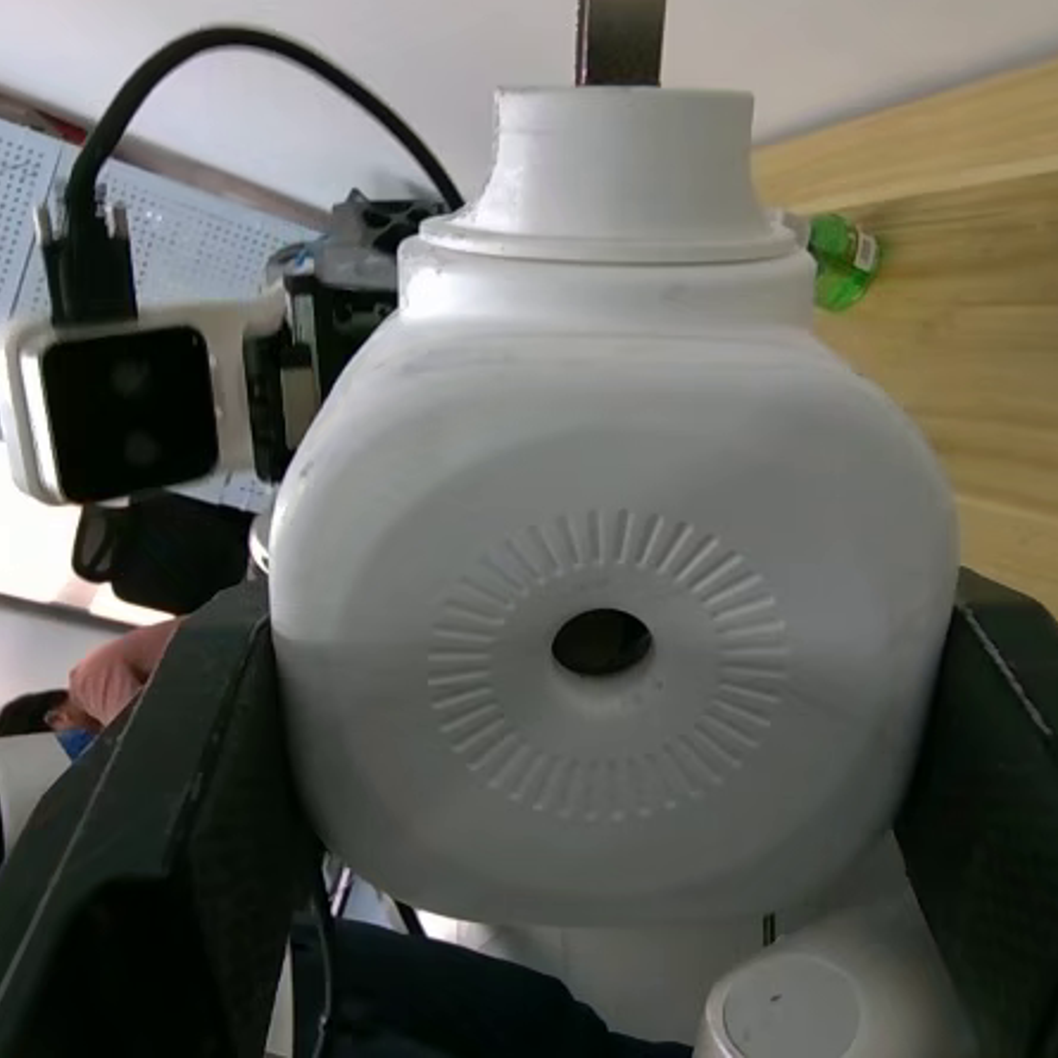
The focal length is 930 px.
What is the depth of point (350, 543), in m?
0.072
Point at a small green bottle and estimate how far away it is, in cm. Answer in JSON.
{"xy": [845, 250], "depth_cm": 45.2}
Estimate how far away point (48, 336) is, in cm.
20.8
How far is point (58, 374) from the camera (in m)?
0.206
